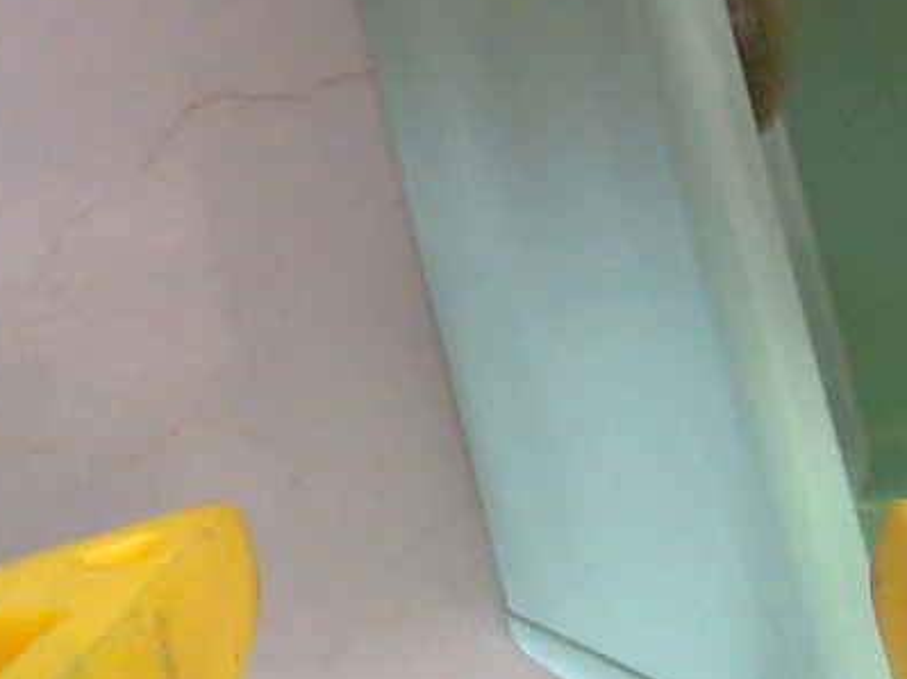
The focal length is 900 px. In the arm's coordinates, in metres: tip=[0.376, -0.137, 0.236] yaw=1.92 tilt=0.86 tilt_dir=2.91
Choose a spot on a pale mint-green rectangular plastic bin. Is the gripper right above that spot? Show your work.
Pale mint-green rectangular plastic bin: pixel (701, 378)
Spot straight below the gripper: (185, 476)
Offset right in the picture ≈ 0.065 m
Offset up in the picture ≈ 0.022 m
Picture right, in the arm's axes = (cos(yaw), sin(yaw)) = (cos(1.92), sin(1.92)) = (-0.342, 0.940)
Picture up, in the arm's axes = (-sin(yaw), cos(yaw)) = (-0.940, -0.342)
Move = offset right × picture right + offset up × picture up = 0.065 × (-0.342, 0.940) + 0.022 × (-0.940, -0.342) = (-0.043, 0.054) m
Goal = tip + move = (0.376, -0.137) + (-0.043, 0.054) = (0.333, -0.083) m
Length of the move = √((-0.043)² + 0.054²) = 0.069 m
Lined up (within 0.02 m)? 0.069 ≥ 0.02, so no
